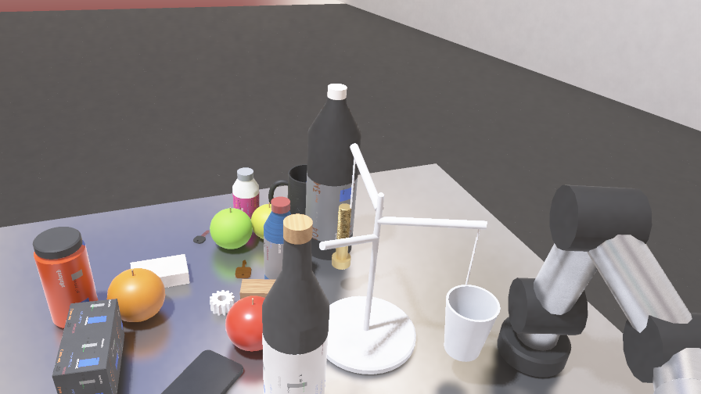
(1) Distance of the box seen at 90,349 relative to the jar seen at 63,270, in meters? Digits only.
Solution: 0.128
(2) whether point 302,173 is farther from the viewer than the box seen at 90,349
Solution: Yes.
(3) how far between the gear seen at 221,302 and the bolt seen at 343,232
Answer in meters. Digits only.
Solution: 0.217
(4) Please tell me the depth of the jar seen at 63,270 as seen from the camera. Answer in meters. Digits only.
Solution: 0.755
(5) Does point 281,229 appear closer to the camera than point 665,392 in this picture?
Solution: No.
